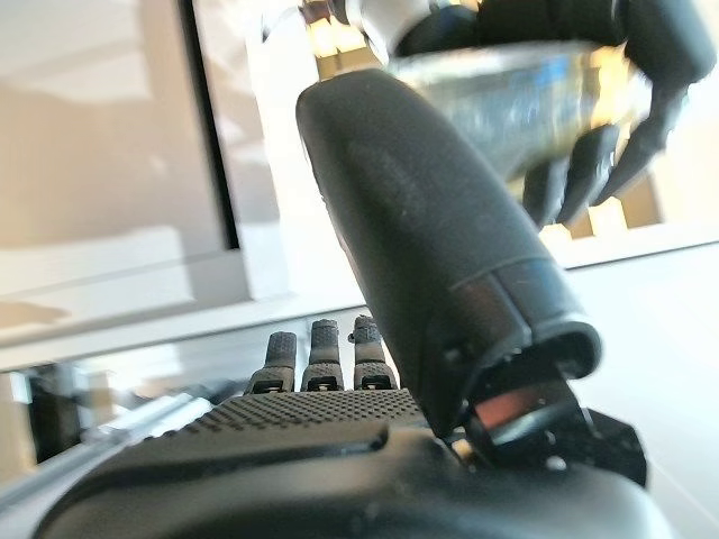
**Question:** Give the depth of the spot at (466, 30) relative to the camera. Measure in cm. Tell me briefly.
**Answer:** The z-distance from the camera to the spot at (466, 30) is 20 centimeters.

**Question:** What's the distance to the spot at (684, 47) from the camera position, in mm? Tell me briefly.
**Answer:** The spot at (684, 47) has a depth from the camera of 111 millimeters.

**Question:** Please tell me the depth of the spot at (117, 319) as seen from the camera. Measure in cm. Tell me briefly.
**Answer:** The spot at (117, 319) is at a depth of 33 centimeters.

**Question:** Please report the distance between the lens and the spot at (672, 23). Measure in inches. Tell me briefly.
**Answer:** In this image, the depth of the spot at (672, 23) is roughly 4 inches.

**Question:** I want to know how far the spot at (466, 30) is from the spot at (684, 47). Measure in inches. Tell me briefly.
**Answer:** The spot at (466, 30) and the spot at (684, 47) sit about 5 inches from each other.

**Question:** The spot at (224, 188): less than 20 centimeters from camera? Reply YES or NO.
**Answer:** NO

